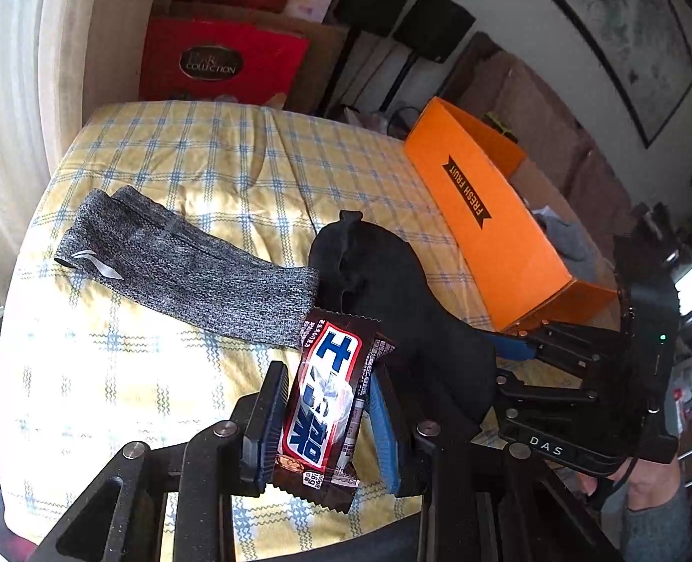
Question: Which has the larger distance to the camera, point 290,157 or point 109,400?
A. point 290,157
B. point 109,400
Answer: A. point 290,157

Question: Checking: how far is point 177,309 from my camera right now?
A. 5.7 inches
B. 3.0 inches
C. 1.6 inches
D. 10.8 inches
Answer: A. 5.7 inches

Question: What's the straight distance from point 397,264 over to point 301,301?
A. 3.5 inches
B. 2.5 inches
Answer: A. 3.5 inches

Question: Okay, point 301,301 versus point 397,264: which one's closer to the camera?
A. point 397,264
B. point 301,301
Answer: B. point 301,301

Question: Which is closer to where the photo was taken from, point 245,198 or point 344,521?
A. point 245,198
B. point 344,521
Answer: B. point 344,521

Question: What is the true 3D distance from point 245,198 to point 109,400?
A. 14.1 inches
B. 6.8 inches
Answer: B. 6.8 inches

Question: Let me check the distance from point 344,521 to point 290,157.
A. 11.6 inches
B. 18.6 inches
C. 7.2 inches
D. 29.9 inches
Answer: A. 11.6 inches

